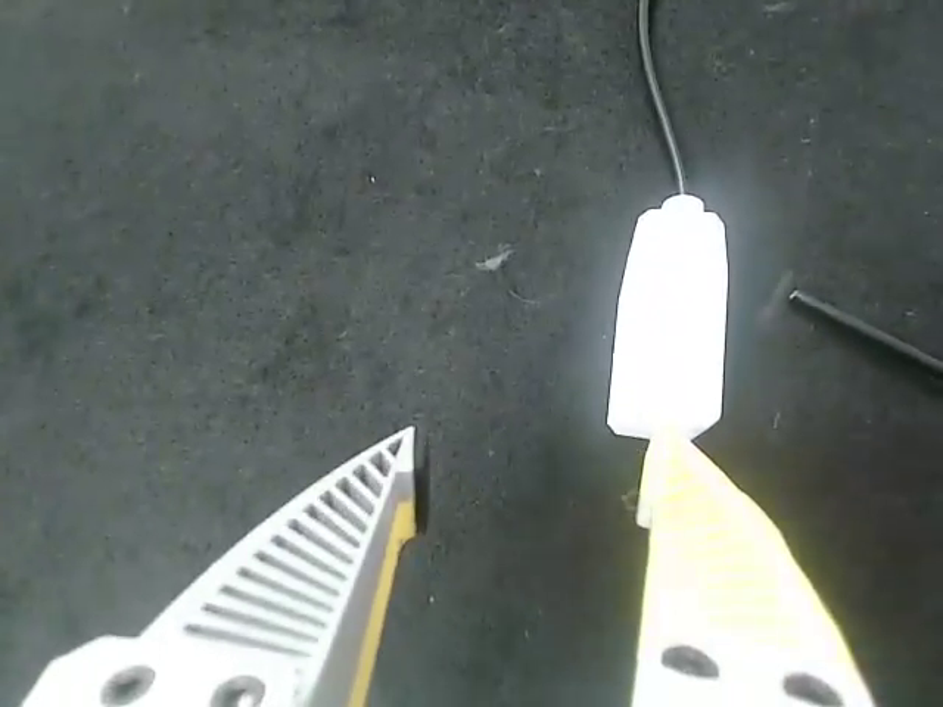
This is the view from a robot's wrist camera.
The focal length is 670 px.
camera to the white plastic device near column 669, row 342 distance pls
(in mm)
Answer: Around 139 millimeters
